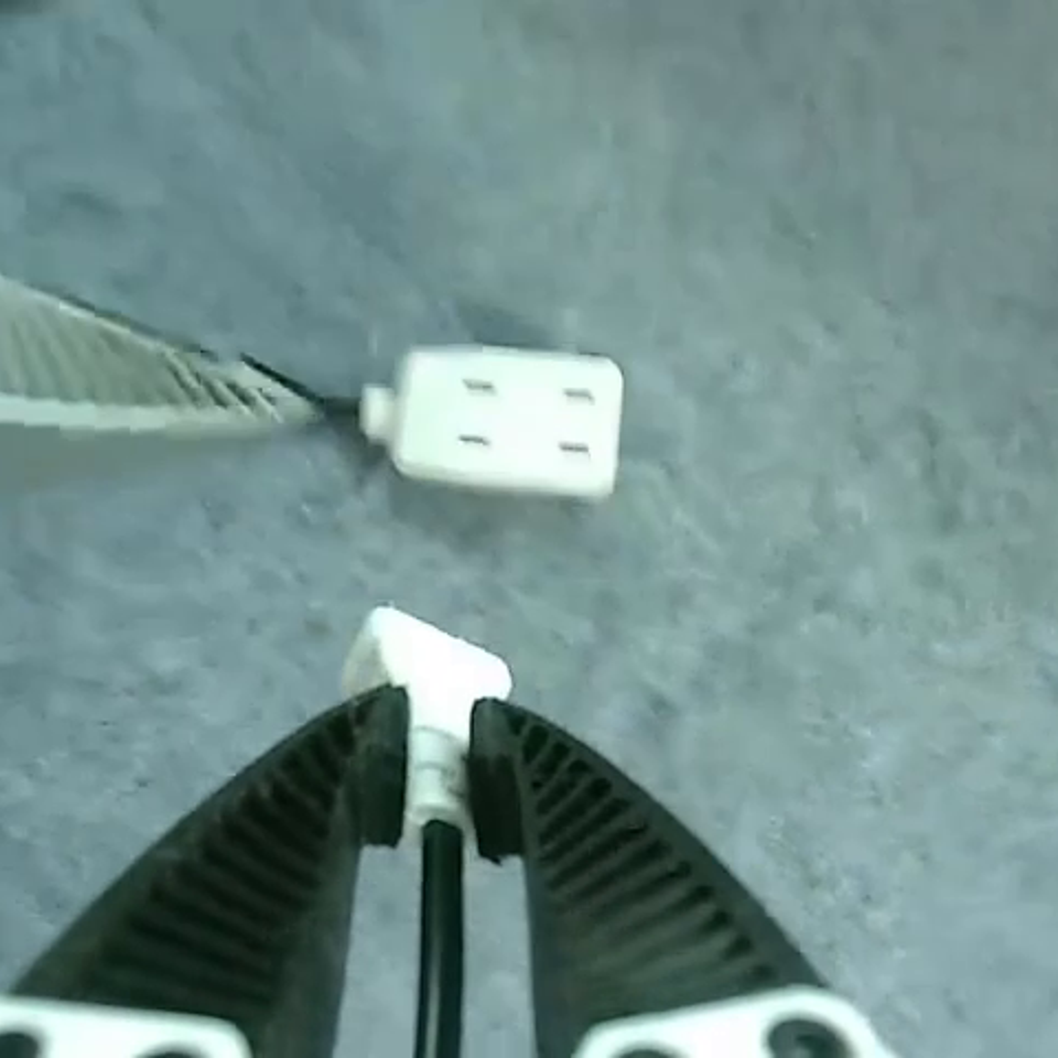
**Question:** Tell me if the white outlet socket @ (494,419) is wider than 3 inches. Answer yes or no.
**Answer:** No.

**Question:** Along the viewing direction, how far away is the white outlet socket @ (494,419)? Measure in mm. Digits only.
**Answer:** 214

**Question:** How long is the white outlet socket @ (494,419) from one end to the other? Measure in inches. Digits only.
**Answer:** 2.2

